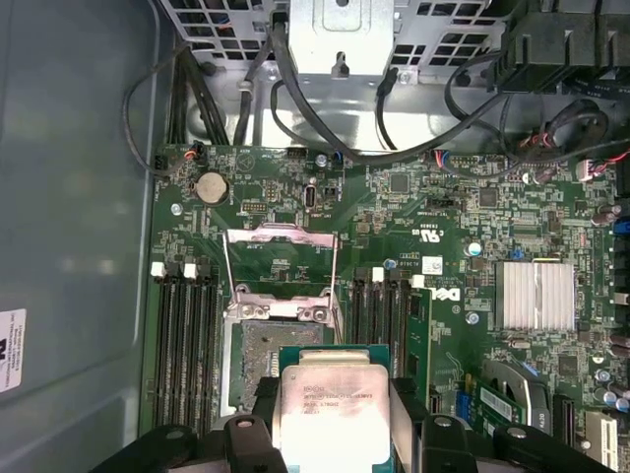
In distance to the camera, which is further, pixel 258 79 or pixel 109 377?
pixel 258 79

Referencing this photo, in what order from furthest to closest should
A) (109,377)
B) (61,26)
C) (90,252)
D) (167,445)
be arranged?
(109,377) > (90,252) > (61,26) > (167,445)

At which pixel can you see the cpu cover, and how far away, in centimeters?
(278, 234), 25.4 centimeters

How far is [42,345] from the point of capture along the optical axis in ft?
0.54

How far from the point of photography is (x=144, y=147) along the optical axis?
9.73 inches

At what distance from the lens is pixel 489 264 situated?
0.25 metres

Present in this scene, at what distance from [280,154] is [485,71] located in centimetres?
15.4

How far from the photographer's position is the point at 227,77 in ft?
0.92

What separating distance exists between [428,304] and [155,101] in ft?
0.71

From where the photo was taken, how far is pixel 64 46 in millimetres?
165

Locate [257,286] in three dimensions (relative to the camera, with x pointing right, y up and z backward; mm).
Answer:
(-36, -29, -253)

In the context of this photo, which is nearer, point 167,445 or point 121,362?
point 167,445

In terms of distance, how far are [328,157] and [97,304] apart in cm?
16.1

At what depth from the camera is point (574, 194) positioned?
0.25 meters

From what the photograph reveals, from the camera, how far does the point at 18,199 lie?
0.14m

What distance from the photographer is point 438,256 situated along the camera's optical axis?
25.2cm

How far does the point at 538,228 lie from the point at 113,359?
27.2 centimetres

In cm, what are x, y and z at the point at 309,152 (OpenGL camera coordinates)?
(-0.2, 5.9, -25.9)
